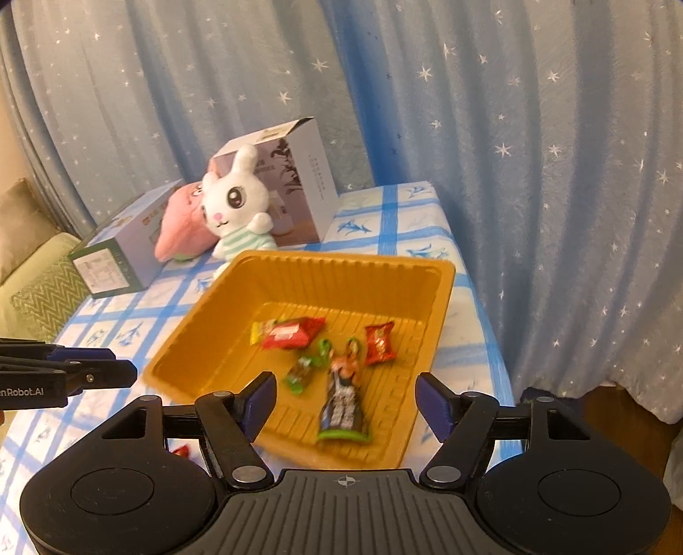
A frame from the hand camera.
**Does the red packet @ (293, 333) or the grey carton @ (298, 187) sit farther from the camera?**
grey carton

**Does the point at (477, 386) or the white plush rabbit @ (233, 209) sit farther from the camera?**
white plush rabbit @ (233, 209)

**Does the point at (199, 158) or the point at (154, 311) sit farther from the camera?**
point at (199, 158)

**Does the orange tray @ (439, 298) or the green-and-white box @ (120, 245) sit farther from the camera?**
green-and-white box

**Does the point at (563, 95) or the long dark bar @ (344, 400) sit farther from the camera?**
point at (563, 95)

**Does the point at (264, 545) or the point at (473, 299) sit farther from the camera?**
point at (473, 299)

**Let me know the depth of the point at (587, 217). I need it in cm. Just the number.**
52.5

**how far apart the long dark bar @ (344, 400) and the grey carton @ (298, 187)
I need it in cm. Just the number.**
32.5

